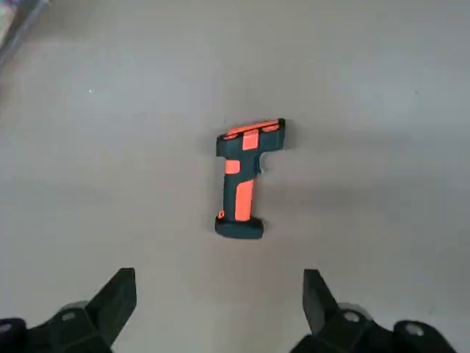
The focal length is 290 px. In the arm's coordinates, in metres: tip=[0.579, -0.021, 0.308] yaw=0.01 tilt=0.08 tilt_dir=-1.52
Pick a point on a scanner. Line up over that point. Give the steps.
Scanner: at (242, 176)
Going straight down, the gripper lands at: (233, 177)
Offset right in the image ≈ 0.014 m
Offset up in the image ≈ 0.001 m
Image right, in the arm's axes = (cos(yaw), sin(yaw)) = (cos(0.01), sin(0.01)) = (1.000, 0.010)
Image up, in the arm's axes = (-sin(yaw), cos(yaw)) = (-0.010, 1.000)
Move = offset right * image right + offset up * image up = 0.014 * (1.000, 0.010) + 0.001 * (-0.010, 1.000) = (0.014, 0.001) m
New position = tip + move = (0.579, -0.021) + (0.014, 0.001) = (0.593, -0.020) m
Distance to move = sqrt(0.014^2 + 0.001^2) = 0.014 m
Lined up to begin with (within 0.02 m)? 0.014 < 0.02, so yes
